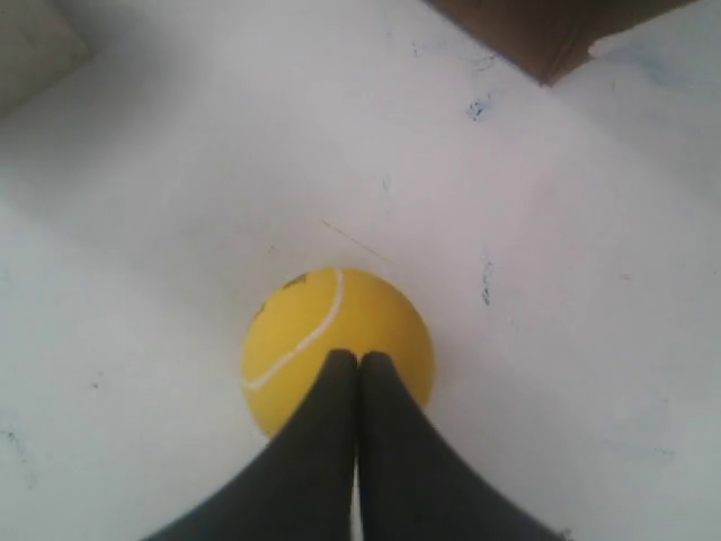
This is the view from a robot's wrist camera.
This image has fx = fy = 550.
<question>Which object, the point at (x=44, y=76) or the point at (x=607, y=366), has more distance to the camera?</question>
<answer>The point at (x=607, y=366).</answer>
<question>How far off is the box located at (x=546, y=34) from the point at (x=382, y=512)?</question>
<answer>18.9 centimetres.</answer>
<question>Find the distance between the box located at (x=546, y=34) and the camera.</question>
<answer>20.5 centimetres.</answer>
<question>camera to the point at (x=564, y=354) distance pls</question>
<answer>21.8 centimetres.</answer>
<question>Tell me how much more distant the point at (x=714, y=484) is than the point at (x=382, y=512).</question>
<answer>16.5 centimetres.</answer>
